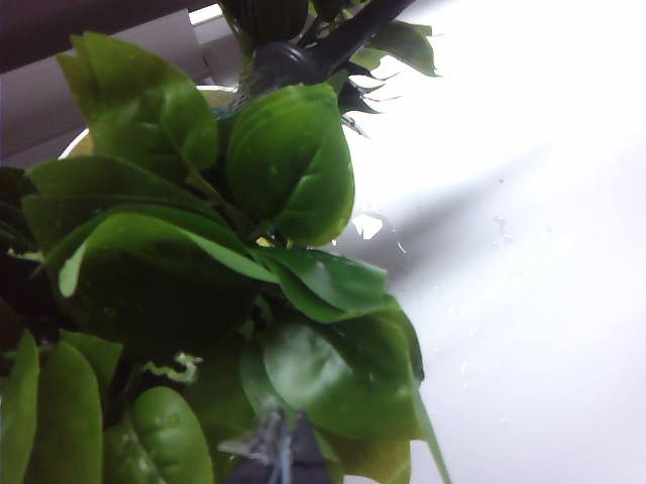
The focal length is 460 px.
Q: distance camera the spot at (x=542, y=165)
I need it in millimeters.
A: 435 mm
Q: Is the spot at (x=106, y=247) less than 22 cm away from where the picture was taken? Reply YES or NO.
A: YES
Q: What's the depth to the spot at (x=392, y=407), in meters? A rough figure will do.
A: 0.13 m
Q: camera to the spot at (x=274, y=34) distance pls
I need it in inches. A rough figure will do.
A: 10 in
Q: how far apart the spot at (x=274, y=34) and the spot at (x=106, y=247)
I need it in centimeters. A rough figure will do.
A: 17 cm
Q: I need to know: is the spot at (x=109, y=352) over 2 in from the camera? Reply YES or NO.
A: YES
